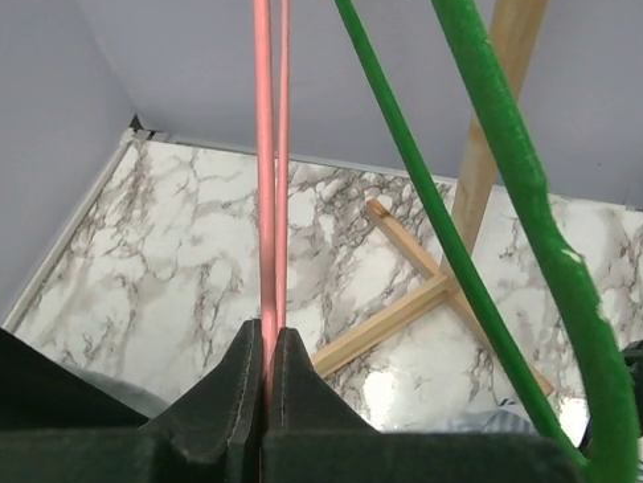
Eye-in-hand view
Q: Can you tell me whether the spot at pixel (524, 101) or the spot at pixel (332, 356) is closer to the camera?
A: spot at pixel (332, 356)
Q: In terms of distance from the camera, does the spot at pixel (41, 365) exceed the spot at pixel (105, 308)?
A: no
Q: What's the depth of the spot at pixel (514, 122) in this frame (cm)?
A: 10.6
Q: How far does the spot at pixel (32, 158) lie from the point of view of this shot (cm)?
A: 59.8
Q: In three-dimensional space, how far apart are the spot at pixel (514, 122) and the spot at pixel (465, 383) (cm)?
A: 42.5
Q: What's the as-the-crow-flies distance from the spot at pixel (105, 308) to the spot at pixel (332, 356) (cm)?
A: 27.9
Q: i need the depth for the spot at pixel (465, 383)
(Unit: cm)
A: 48.8
